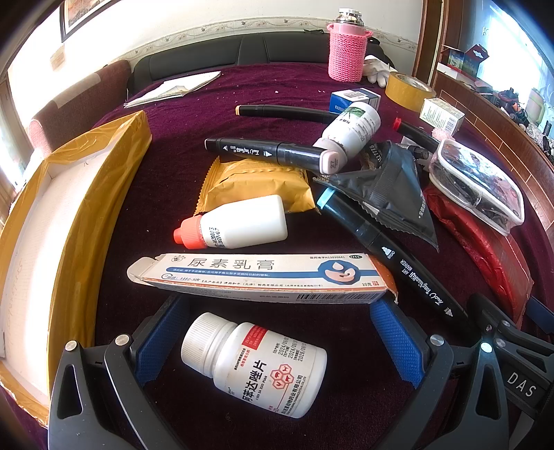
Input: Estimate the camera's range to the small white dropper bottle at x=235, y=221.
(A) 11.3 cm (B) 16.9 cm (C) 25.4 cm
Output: A
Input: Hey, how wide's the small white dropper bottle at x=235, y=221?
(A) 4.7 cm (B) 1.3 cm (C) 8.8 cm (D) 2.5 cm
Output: D
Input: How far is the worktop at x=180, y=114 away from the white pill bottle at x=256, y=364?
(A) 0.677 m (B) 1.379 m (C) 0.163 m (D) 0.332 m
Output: D
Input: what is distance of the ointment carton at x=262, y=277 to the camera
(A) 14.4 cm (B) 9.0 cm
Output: B
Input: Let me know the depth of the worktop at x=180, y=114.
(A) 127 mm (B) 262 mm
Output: B
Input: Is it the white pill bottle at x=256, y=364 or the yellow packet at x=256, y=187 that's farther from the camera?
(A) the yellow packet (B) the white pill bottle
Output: A
